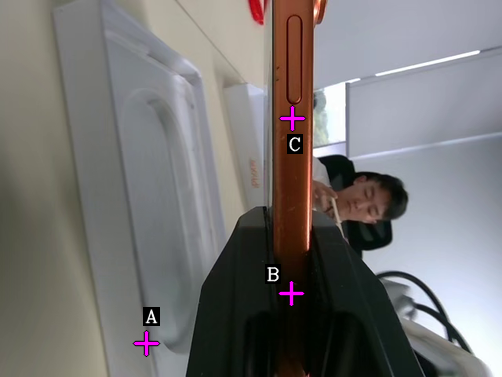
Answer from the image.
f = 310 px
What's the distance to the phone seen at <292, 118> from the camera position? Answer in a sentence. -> The camera is separated from the phone seen at <292, 118> by 0.068 meters.
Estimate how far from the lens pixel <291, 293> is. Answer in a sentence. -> The depth at pixel <291, 293> is 0.068 meters.
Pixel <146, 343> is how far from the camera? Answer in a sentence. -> In this image, the depth of pixel <146, 343> is roughly 0.128 meters.
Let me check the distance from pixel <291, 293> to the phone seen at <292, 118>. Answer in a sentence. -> The real-world distance between pixel <291, 293> and the phone seen at <292, 118> is approximately 0.039 meters.
